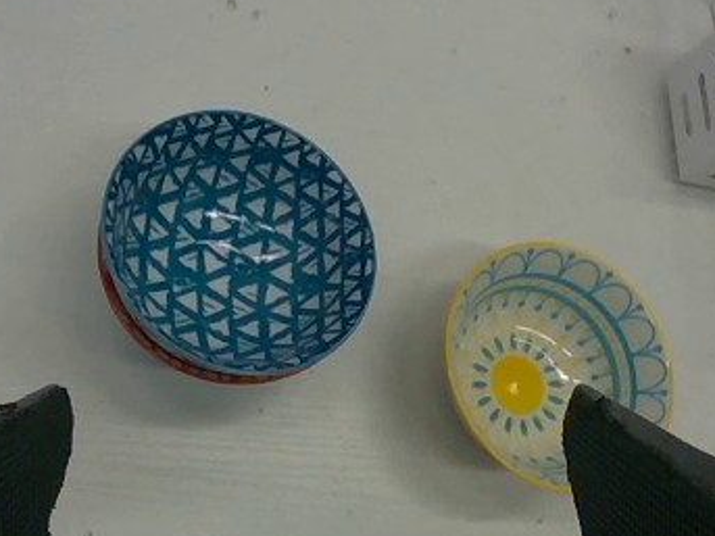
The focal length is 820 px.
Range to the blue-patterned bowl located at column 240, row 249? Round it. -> About 38 centimeters
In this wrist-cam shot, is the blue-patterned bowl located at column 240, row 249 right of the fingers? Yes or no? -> No
